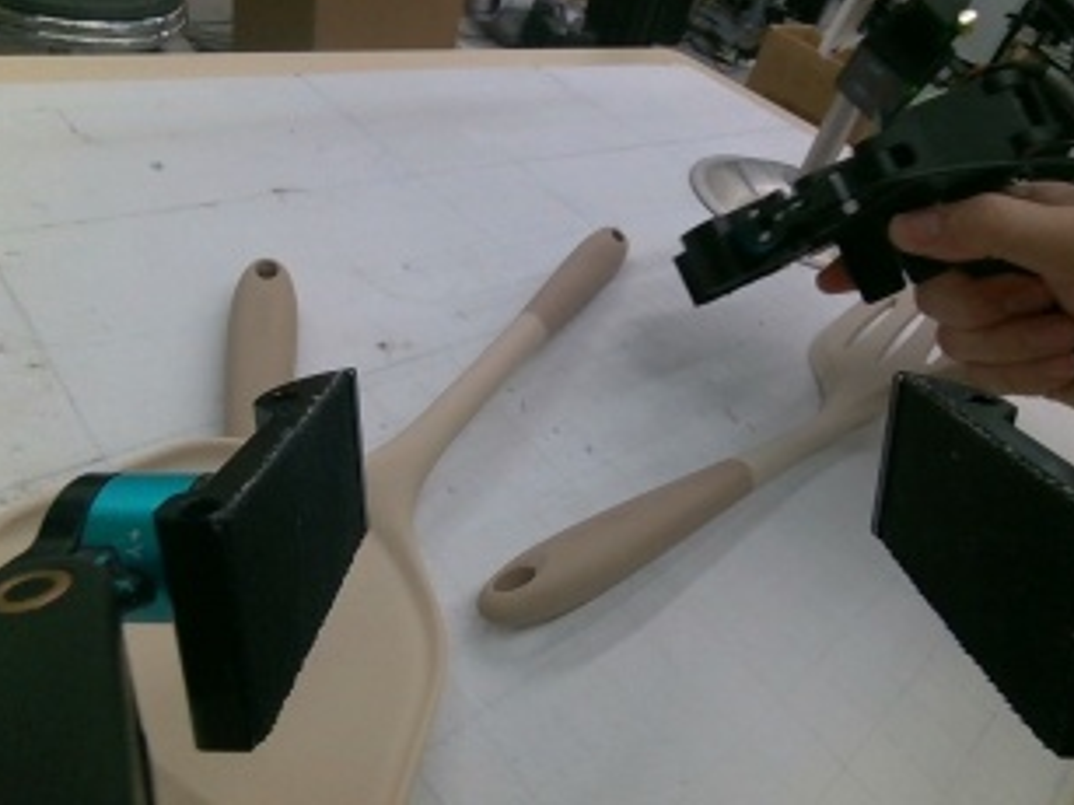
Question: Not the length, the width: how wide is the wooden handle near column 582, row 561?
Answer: Approximately 2 cm.

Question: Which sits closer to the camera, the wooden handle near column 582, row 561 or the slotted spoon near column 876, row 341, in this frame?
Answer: The wooden handle.

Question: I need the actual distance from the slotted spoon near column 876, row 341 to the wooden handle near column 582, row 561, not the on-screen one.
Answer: Approximately 21 cm.

